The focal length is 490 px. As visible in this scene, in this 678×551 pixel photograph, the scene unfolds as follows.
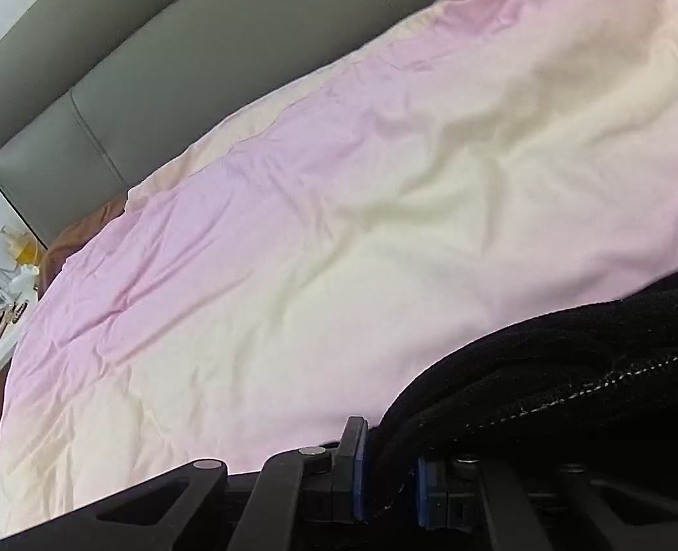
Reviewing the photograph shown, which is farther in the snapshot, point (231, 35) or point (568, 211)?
point (231, 35)

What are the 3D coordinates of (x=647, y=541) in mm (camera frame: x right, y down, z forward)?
(46, 40, 54)

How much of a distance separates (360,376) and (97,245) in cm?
57.4

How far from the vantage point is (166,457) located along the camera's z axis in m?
0.394

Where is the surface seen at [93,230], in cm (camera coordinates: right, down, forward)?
(-49.3, -9.7, 88.1)

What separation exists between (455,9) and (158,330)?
606 millimetres

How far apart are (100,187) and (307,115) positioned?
22.49 inches

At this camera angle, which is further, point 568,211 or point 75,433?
point 75,433

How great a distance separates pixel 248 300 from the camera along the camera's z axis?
1.520 ft

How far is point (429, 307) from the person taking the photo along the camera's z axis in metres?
0.342

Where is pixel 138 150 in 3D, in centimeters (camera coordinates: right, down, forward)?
(-41.1, -25.8, 90.9)

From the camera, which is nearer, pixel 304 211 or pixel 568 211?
pixel 568 211

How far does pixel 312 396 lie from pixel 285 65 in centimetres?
69.8

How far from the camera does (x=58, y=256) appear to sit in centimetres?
90.2

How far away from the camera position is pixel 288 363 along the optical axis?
1.252 feet

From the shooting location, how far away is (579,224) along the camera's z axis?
316 millimetres

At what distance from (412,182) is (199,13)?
2.271 ft

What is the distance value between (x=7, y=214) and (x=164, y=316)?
981 millimetres

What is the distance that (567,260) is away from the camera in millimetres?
304

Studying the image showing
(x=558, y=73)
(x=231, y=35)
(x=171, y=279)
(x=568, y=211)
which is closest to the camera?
(x=568, y=211)

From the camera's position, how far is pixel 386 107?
47.4 centimetres

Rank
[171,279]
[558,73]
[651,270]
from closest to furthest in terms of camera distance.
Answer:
[651,270]
[558,73]
[171,279]

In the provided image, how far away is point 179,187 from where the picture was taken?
0.724m
